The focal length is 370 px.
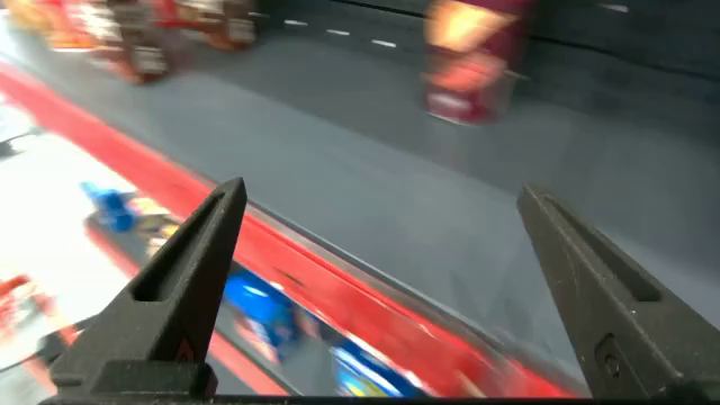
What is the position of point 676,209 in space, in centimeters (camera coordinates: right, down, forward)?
(26.6, 0.8, 29.9)

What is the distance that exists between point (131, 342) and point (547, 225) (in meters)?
0.108

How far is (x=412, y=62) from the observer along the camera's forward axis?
456 millimetres

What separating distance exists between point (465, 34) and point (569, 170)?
0.156 meters

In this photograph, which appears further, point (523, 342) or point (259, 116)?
point (259, 116)

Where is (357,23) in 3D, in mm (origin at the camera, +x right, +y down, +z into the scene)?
(3, -228, 471)

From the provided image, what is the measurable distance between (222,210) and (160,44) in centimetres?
39.9

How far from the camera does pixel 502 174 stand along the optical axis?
328mm

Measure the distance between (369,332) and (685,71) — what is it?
358mm

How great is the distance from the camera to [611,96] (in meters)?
0.364

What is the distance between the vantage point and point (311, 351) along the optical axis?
0.596 meters

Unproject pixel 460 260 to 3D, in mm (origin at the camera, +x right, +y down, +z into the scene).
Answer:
(75, 42, 259)

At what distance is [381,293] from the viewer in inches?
9.82

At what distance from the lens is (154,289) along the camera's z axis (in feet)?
0.278

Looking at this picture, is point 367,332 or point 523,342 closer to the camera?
point 523,342

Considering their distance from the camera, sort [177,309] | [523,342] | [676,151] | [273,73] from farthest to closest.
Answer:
[273,73], [676,151], [523,342], [177,309]

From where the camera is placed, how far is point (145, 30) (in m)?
0.394

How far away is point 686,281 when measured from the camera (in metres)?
0.247

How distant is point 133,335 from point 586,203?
33.2 centimetres

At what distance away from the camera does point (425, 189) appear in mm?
311

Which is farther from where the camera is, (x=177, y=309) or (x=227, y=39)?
(x=227, y=39)

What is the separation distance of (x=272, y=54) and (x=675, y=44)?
428 mm

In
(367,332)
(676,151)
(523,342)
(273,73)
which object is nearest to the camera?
(523,342)
